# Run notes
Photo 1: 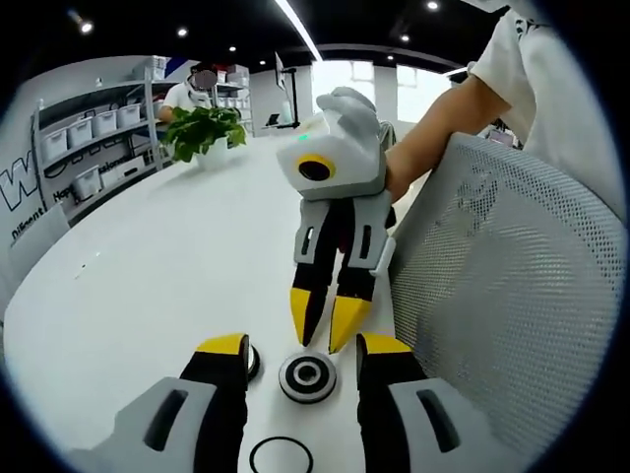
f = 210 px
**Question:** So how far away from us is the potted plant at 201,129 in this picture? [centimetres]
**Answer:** Its depth is about 62.6 centimeters.

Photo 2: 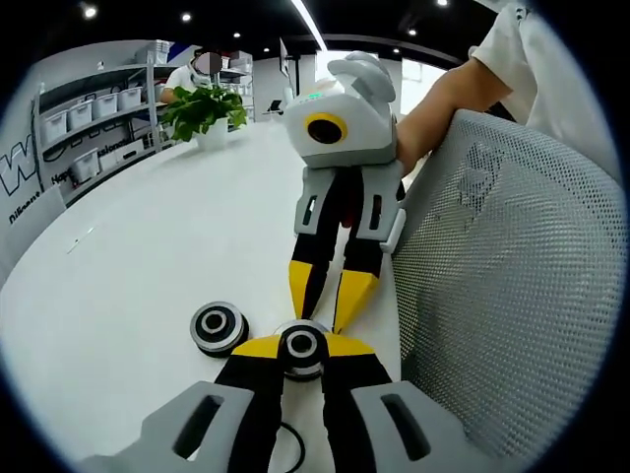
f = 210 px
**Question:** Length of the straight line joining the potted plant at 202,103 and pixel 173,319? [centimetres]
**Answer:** About 77.0 centimeters.

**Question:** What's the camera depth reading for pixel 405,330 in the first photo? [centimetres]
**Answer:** 19.3 centimeters.

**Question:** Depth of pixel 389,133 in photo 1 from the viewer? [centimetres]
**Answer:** Pixel 389,133 in photo 1 sits about 95.4 centimeters away.

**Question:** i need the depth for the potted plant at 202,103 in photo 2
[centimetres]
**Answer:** 57.1 centimeters, roughly.

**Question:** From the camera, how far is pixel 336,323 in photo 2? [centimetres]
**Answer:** Maybe 13.4 centimeters.

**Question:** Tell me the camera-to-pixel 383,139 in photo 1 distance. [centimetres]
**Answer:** Roughly 96.7 centimeters.

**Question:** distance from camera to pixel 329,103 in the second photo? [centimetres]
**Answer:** Maybe 10.8 centimeters.

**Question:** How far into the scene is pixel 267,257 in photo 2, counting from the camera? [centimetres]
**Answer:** Roughly 21.7 centimeters.

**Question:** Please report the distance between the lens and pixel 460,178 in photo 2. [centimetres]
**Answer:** It's about 17.1 centimeters away.

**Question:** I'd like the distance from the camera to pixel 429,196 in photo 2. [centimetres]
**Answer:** Approximately 21.4 centimeters.

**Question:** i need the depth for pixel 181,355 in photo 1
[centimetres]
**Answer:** About 15.0 centimeters from the camera.

